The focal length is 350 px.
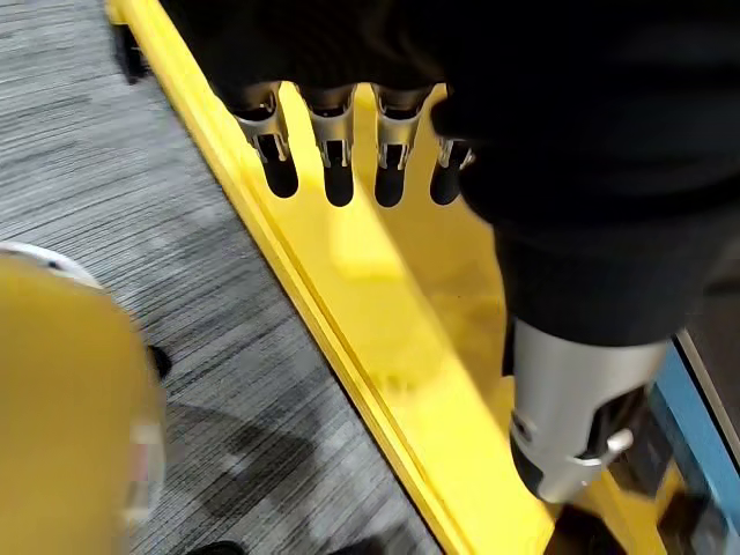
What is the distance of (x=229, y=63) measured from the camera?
0.08 m

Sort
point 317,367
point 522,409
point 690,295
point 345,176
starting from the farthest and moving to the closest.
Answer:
point 317,367 → point 345,176 → point 522,409 → point 690,295

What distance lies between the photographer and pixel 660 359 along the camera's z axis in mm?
70

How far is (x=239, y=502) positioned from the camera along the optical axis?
19.14 inches

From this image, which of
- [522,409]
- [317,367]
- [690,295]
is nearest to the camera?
[690,295]

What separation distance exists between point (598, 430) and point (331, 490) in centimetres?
55.9

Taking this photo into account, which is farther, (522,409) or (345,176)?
(345,176)

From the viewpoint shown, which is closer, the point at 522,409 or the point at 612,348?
the point at 612,348

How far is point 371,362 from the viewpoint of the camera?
386 mm

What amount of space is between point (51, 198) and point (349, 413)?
522 millimetres

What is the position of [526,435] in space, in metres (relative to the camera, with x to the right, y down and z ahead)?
(0.040, 0.040, 0.095)

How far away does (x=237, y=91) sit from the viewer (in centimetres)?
10.2

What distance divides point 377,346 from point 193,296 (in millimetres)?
301

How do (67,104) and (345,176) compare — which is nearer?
(345,176)

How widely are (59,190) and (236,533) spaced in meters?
0.52

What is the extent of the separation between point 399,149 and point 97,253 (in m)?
0.50

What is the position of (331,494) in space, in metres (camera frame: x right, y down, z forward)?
(-0.078, 0.324, 0.543)

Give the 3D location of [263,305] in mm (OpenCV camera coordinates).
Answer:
(-190, 30, 559)

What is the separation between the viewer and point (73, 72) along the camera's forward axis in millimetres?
499

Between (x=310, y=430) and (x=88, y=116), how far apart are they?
0.56m

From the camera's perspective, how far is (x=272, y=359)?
21.63 inches

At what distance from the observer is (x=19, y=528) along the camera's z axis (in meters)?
0.12

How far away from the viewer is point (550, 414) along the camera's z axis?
0.09 m
